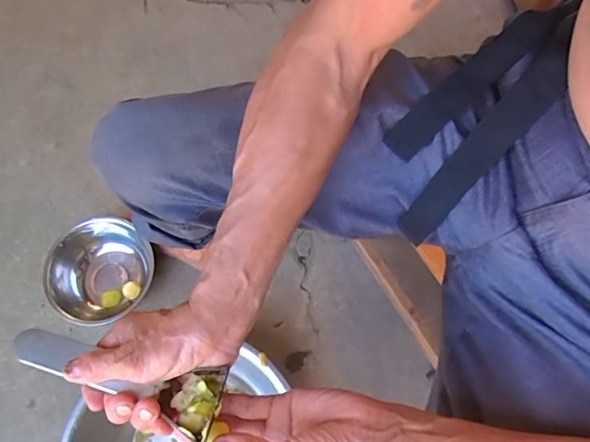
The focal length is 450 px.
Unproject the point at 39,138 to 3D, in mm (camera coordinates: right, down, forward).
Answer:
(-536, -174, 905)

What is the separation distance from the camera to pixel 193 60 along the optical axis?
1.026 metres

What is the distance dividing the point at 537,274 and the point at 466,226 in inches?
2.63

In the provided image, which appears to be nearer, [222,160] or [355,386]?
[222,160]

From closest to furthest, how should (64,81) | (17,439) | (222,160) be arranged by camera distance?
(222,160), (17,439), (64,81)

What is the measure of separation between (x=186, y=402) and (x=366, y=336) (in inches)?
20.55

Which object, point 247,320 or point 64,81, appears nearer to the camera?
point 247,320

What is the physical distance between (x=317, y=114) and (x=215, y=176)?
10.9 centimetres

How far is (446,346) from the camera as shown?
43.8 cm

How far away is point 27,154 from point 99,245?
0.912ft

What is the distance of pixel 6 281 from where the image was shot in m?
0.824

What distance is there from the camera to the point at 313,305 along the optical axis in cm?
82.4

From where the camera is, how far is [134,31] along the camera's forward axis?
1035mm

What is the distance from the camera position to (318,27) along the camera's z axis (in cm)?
33.9

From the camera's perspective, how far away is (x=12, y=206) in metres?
0.862

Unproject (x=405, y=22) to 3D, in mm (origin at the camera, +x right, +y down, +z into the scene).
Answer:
(75, -136, 315)

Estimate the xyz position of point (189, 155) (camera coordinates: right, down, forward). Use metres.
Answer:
(-0.093, -0.058, 0.390)

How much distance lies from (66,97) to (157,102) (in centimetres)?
69.4

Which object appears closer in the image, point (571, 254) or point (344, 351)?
point (571, 254)

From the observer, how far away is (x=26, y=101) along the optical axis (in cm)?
93.4

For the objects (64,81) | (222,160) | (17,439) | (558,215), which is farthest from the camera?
(64,81)

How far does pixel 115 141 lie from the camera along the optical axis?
0.387m

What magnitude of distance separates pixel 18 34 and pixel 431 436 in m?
1.168
